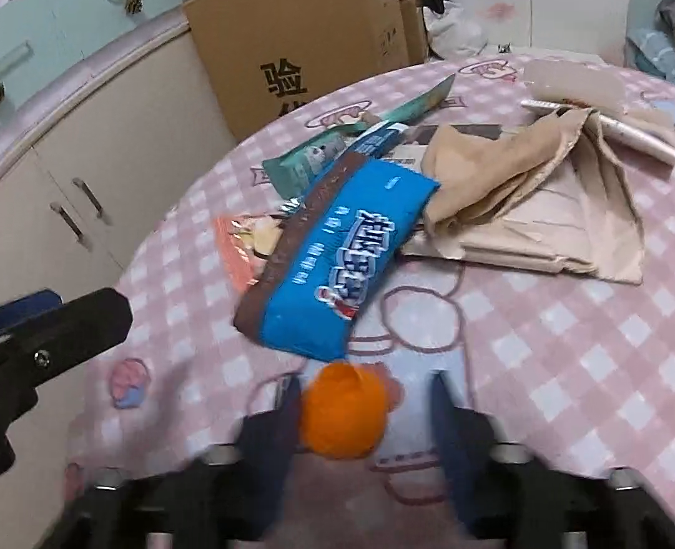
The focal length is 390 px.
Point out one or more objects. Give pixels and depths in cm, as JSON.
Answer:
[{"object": "blue snack bag", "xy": [346, 257], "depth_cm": 14.2}, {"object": "beige cloth bag", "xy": [539, 195], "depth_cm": 15.5}, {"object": "orange peel ball", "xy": [344, 411], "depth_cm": 10.9}, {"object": "teal wrapper", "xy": [327, 148], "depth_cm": 21.1}, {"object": "pink checked cloth", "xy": [645, 363], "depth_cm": 10.6}, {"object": "pink-orange wrapper", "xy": [233, 242], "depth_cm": 17.1}]

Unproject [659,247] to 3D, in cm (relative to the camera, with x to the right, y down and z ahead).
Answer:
(15.1, -1.4, 13.5)

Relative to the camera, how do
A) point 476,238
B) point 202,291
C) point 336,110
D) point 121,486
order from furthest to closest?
point 336,110 → point 202,291 → point 476,238 → point 121,486

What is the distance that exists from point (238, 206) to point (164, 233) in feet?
0.180

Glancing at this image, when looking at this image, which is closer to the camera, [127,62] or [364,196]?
[364,196]

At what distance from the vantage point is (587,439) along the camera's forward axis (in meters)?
0.098

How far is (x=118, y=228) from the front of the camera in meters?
0.746

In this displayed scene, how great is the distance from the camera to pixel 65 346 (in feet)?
0.296

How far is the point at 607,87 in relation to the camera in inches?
6.25

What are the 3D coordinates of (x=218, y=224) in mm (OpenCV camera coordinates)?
(-57, -24, 179)

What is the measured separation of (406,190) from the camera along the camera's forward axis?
0.152 metres

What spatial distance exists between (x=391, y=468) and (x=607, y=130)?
0.210m

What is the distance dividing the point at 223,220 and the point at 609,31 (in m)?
1.548

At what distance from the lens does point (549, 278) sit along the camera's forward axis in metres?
0.143

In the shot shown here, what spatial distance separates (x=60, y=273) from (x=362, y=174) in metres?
0.724

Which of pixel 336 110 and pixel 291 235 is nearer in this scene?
pixel 291 235

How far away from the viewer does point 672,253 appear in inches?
5.13

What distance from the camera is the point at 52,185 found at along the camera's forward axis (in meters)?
0.576
